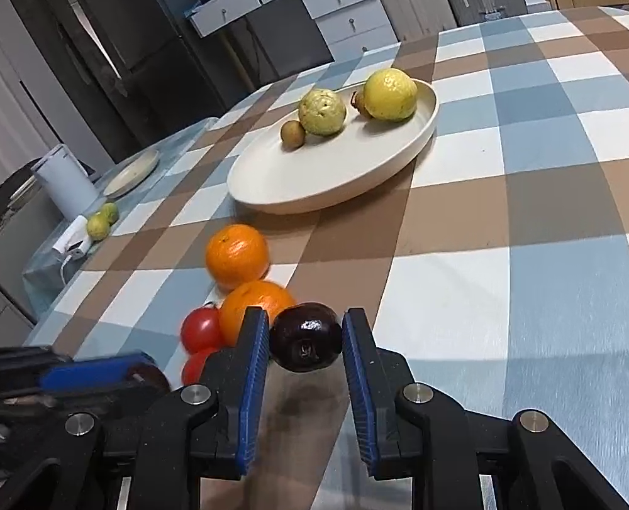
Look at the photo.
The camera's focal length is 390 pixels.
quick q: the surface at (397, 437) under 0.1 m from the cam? yes
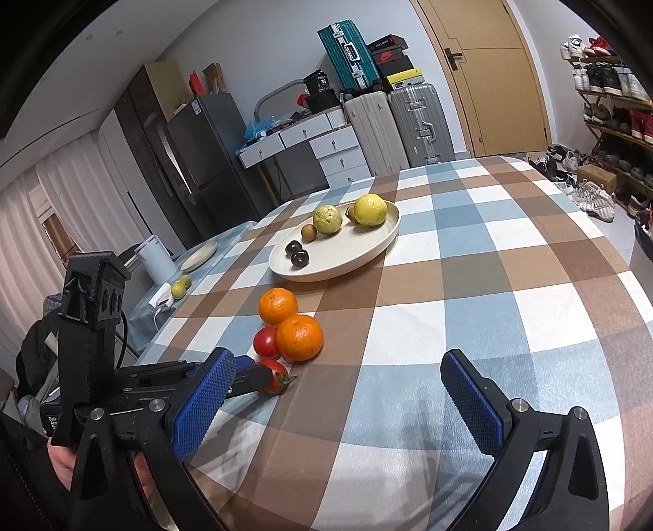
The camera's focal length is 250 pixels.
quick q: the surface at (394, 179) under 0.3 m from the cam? no
